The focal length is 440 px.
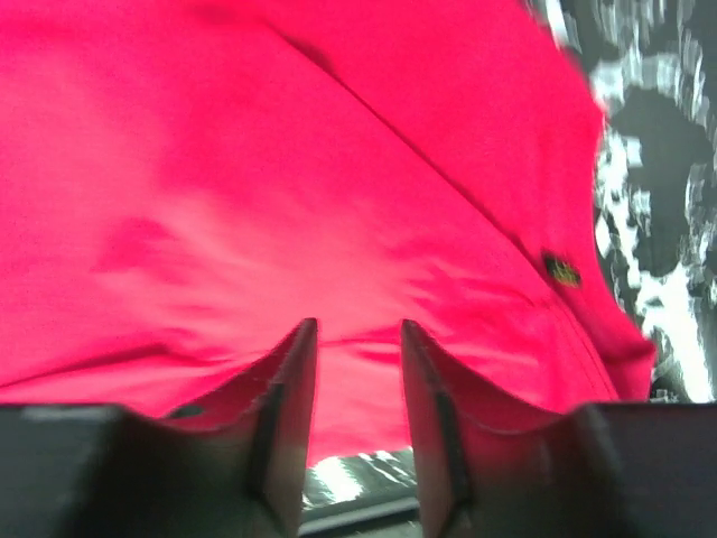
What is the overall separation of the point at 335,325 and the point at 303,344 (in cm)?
13.5

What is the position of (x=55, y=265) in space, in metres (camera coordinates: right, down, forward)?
(-0.175, -0.005, 0.247)

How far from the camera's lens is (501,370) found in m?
0.260

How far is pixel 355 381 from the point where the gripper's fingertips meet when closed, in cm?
13.3

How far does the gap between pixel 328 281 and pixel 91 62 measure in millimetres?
150

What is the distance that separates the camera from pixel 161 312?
0.258 meters

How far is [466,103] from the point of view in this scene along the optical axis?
0.192m

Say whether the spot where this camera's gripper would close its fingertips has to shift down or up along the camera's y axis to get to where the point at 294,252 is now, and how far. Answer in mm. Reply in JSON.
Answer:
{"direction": "up", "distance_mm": 31}

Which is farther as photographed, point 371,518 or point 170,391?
point 371,518

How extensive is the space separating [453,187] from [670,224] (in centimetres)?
11.0

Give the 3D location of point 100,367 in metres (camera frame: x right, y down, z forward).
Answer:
(-0.169, 0.060, 0.280)

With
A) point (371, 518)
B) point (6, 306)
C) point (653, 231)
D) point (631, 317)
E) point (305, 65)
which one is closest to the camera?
point (305, 65)

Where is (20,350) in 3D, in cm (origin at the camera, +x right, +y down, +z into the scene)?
(-22.1, 4.9, 28.0)

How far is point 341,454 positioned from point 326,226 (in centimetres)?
17.1

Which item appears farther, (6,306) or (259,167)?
(6,306)

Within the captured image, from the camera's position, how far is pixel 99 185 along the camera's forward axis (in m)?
0.223

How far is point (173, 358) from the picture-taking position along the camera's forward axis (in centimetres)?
27.2

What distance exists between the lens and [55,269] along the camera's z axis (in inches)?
9.77

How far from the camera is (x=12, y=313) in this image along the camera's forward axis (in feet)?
0.870

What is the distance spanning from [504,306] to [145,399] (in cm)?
24.0

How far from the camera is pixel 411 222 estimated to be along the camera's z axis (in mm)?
218

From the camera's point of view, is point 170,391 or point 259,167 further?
point 170,391

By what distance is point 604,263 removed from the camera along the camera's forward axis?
0.741ft

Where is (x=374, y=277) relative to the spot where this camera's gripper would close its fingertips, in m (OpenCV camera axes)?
(0.008, -0.017, 0.088)

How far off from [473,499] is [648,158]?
0.200 metres

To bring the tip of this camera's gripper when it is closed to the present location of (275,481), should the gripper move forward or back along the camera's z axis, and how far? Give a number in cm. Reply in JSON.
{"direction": "back", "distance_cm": 6.8}

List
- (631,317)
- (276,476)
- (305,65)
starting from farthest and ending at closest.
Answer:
(631,317), (305,65), (276,476)
